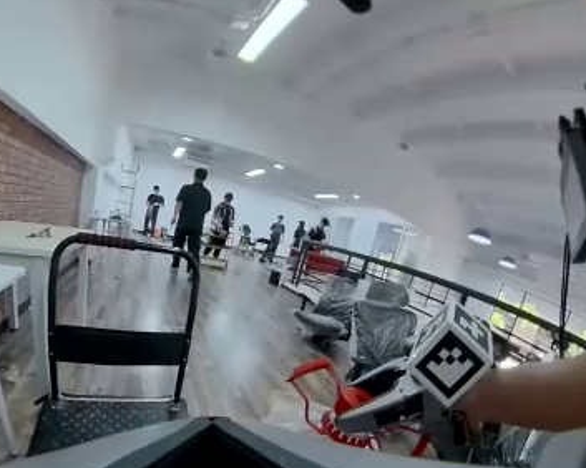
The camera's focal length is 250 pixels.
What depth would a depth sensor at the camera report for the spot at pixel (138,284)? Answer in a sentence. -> The spot at pixel (138,284) has a depth from the camera of 2.57 meters.
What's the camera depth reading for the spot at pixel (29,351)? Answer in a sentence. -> The z-distance from the camera to the spot at pixel (29,351) is 0.79 meters.
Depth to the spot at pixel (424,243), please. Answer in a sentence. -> The photo places the spot at pixel (424,243) at a depth of 5.26 meters.
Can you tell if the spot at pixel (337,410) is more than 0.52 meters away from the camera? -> no
